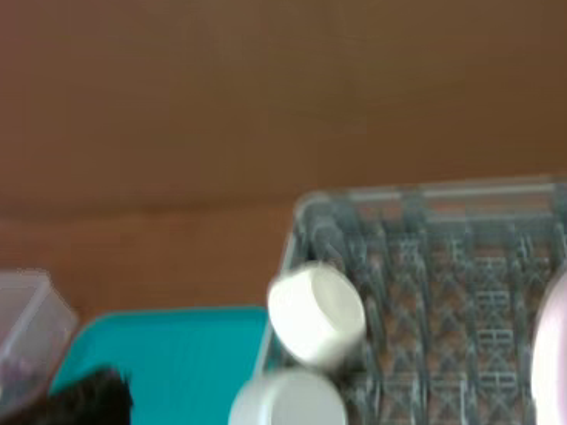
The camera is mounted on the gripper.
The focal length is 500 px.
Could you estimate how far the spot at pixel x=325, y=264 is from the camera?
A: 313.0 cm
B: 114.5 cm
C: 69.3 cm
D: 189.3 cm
C: 69.3 cm

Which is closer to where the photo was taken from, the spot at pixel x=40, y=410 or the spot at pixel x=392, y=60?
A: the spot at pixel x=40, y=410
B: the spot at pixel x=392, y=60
A: the spot at pixel x=40, y=410

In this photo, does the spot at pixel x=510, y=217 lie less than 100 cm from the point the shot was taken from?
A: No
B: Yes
B: Yes

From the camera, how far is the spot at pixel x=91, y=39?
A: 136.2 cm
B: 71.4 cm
B: 71.4 cm

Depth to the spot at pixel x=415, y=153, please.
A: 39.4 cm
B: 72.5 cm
B: 72.5 cm

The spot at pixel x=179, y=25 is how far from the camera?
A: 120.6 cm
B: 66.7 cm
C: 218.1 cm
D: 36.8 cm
B: 66.7 cm

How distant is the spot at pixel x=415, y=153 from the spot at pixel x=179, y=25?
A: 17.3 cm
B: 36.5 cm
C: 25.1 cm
B: 36.5 cm

